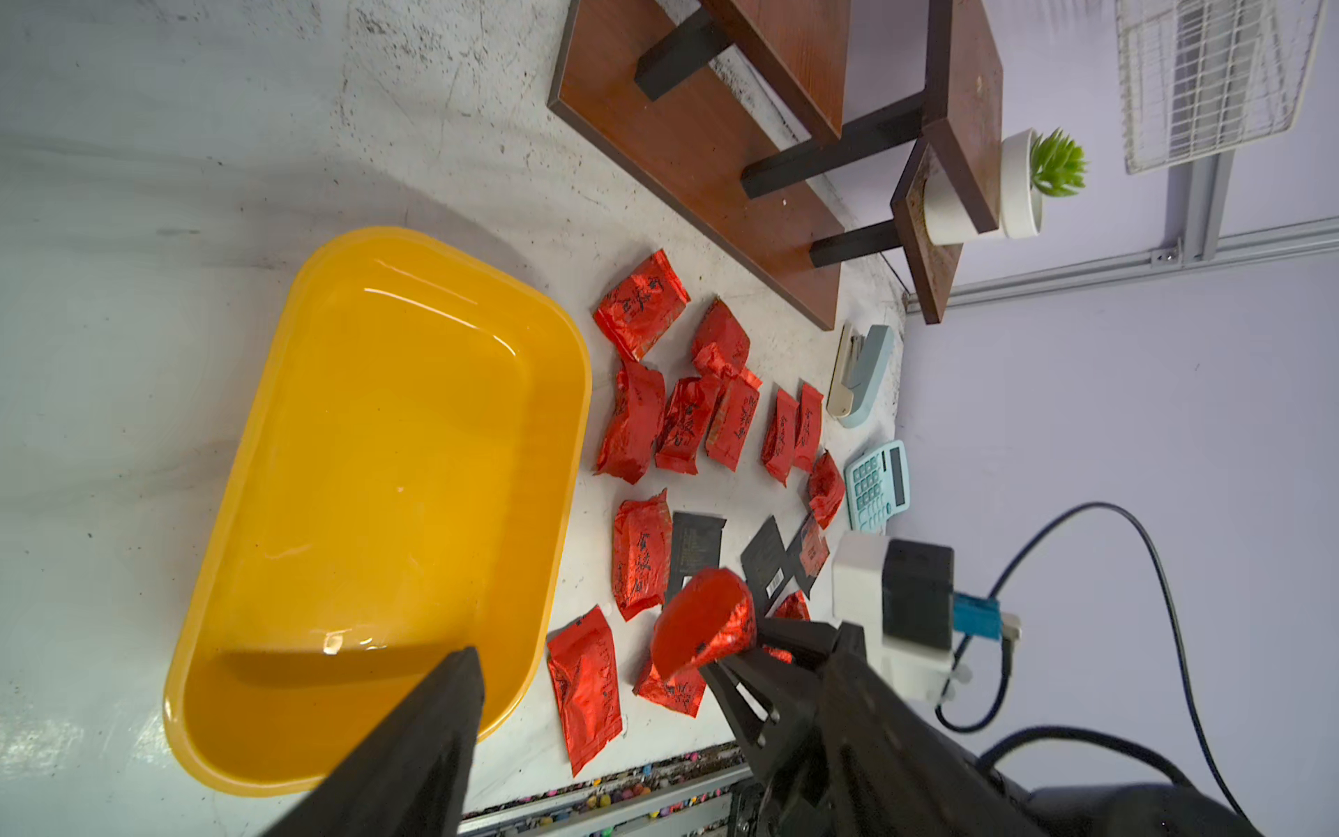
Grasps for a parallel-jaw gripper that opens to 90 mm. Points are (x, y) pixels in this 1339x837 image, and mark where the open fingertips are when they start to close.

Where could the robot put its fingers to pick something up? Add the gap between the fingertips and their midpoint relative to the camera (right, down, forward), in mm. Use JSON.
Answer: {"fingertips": [[546, 722], [620, 667]], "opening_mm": 74, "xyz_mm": [-58, 212, 381]}

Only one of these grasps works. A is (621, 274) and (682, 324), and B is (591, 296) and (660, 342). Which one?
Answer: B

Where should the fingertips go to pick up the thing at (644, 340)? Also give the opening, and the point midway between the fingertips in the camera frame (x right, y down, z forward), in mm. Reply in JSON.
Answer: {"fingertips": [[584, 324], [658, 363]], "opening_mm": 86, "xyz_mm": [-30, -54, 409]}

